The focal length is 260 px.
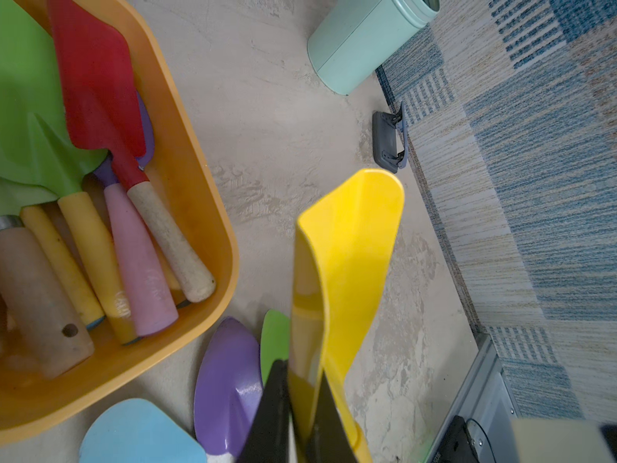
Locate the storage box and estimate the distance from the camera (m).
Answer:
[196, 160], 0.186 m

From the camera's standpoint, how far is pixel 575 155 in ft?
1.344

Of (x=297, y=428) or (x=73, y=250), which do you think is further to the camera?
(x=73, y=250)

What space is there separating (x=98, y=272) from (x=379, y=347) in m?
0.318

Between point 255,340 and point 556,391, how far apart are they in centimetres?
61.1

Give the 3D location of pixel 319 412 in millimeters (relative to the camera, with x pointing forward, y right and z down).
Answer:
(70, 3, 45)

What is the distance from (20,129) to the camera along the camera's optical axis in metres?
0.145

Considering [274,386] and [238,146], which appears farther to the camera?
[238,146]

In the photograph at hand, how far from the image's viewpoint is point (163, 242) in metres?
0.177

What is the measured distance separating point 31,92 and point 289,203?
0.223 meters

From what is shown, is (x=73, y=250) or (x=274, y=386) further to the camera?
(x=73, y=250)

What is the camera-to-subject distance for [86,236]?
16.2cm

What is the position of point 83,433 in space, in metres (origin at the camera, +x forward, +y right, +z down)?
(0.163, -0.145, 0.122)

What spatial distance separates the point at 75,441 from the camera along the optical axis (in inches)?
6.31

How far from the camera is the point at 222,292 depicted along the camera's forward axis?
0.180m

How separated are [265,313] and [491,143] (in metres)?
0.488

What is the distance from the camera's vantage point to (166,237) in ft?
0.581

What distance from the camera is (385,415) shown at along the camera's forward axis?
1.082 ft
